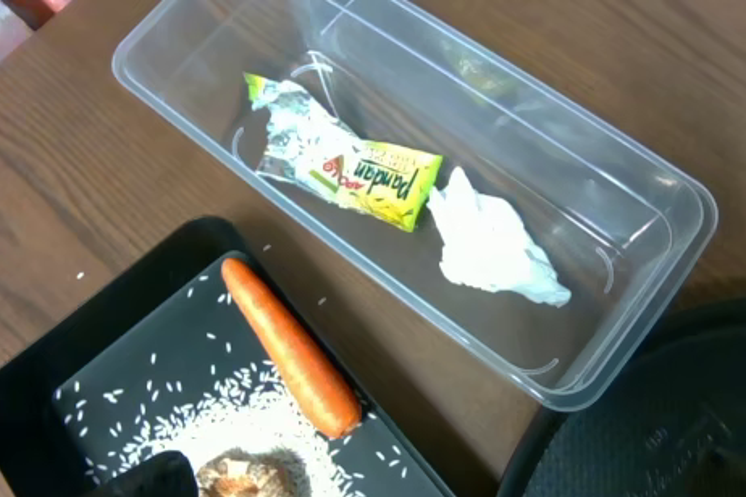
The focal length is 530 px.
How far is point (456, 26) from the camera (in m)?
0.399
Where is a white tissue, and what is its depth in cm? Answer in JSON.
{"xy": [496, 250], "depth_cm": 31.6}
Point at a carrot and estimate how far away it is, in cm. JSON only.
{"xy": [293, 347], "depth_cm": 31.8}
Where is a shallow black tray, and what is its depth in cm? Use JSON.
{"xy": [20, 386], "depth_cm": 32.4}
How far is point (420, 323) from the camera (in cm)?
34.2
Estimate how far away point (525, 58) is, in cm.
38.8
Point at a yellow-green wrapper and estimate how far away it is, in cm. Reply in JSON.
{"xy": [367, 168], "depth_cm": 35.0}
